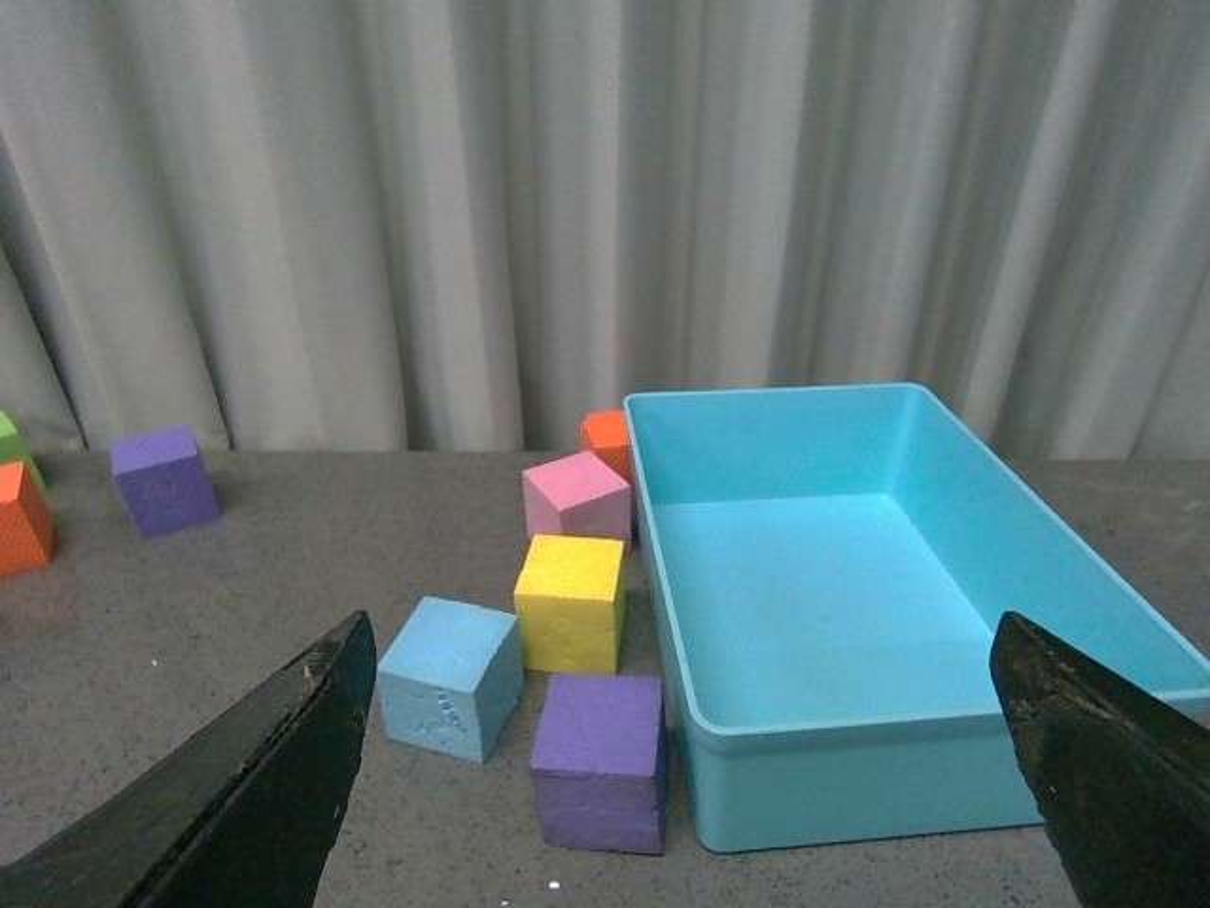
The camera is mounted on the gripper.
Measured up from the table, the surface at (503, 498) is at 0.0 centimeters.
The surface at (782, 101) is 30.5 centimeters above the table.
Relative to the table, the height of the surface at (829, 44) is 34.3 centimeters.
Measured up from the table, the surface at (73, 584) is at 0.0 centimeters.
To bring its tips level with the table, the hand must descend 28.0 centimeters.
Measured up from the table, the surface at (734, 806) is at 4.4 centimeters.
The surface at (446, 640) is 6.0 centimeters above the table.
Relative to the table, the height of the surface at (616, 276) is 16.6 centimeters.
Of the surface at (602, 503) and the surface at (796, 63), the surface at (796, 63) is higher.
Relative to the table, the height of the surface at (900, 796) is 4.0 centimeters.
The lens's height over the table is 35.0 centimeters.
